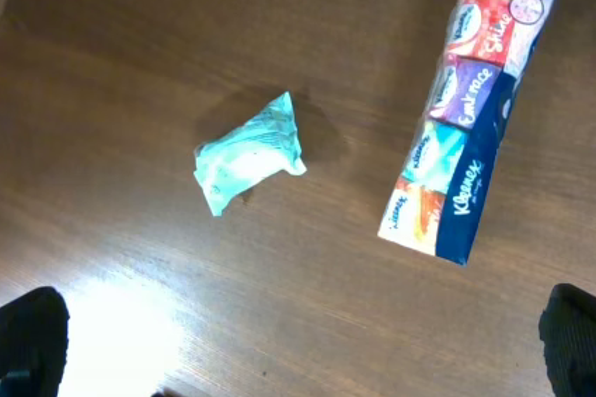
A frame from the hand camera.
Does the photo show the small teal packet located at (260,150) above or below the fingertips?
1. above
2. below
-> 1.
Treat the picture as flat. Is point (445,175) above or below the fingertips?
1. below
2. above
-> 2.
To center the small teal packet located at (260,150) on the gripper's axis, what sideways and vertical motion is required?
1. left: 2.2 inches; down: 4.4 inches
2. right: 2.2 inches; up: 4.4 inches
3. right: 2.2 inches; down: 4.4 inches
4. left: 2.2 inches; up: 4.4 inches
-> 1.
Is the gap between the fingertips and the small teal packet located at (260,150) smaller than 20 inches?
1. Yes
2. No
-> 1.
